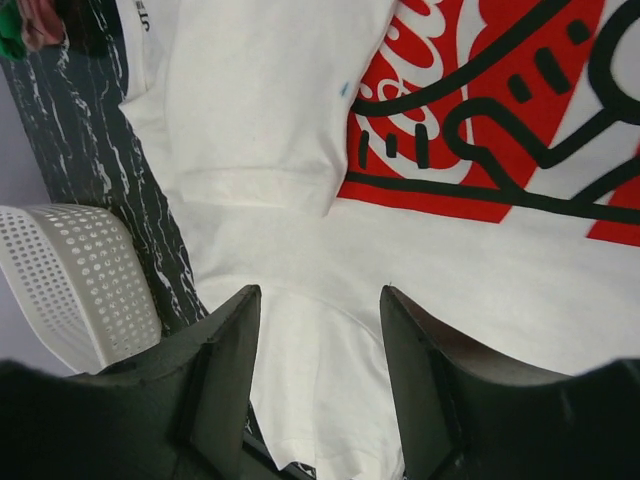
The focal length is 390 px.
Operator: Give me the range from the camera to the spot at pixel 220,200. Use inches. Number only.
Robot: 12.4
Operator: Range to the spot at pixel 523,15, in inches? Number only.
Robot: 5.9
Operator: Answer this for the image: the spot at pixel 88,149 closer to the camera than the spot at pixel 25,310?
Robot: Yes.
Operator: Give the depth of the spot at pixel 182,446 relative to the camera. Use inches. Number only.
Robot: 2.7
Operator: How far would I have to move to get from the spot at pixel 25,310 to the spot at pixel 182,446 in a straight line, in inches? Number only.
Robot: 29.2
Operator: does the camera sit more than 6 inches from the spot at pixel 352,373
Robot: Yes.
